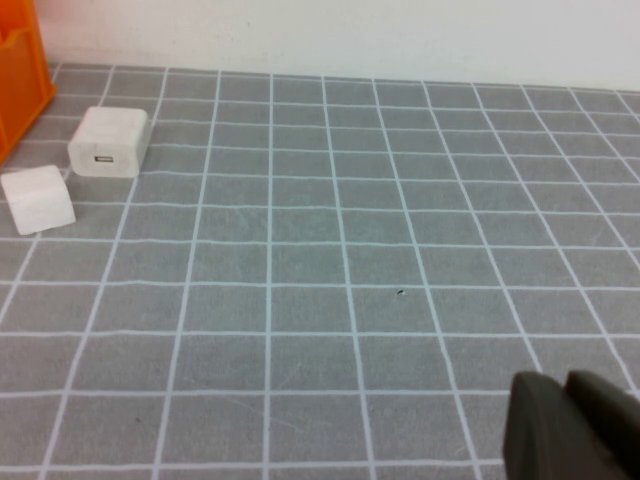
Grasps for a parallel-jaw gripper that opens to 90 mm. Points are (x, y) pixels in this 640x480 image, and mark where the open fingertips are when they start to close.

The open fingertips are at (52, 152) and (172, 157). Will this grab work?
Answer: Yes

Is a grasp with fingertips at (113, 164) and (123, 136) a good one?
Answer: No

